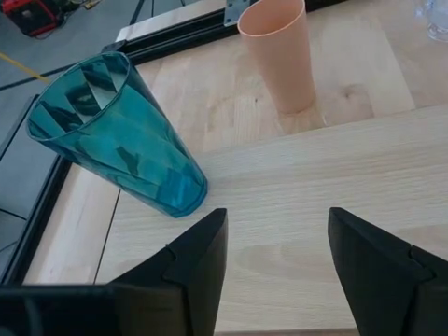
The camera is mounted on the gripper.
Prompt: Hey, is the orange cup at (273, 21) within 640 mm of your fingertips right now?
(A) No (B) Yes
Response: B

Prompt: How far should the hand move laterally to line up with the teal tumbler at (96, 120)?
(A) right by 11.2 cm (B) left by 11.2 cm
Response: B

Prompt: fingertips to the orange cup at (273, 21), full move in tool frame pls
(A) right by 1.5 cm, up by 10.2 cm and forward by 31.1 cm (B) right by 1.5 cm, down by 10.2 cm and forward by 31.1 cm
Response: A

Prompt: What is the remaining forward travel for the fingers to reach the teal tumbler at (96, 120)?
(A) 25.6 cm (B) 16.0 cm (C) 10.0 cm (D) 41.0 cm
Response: C

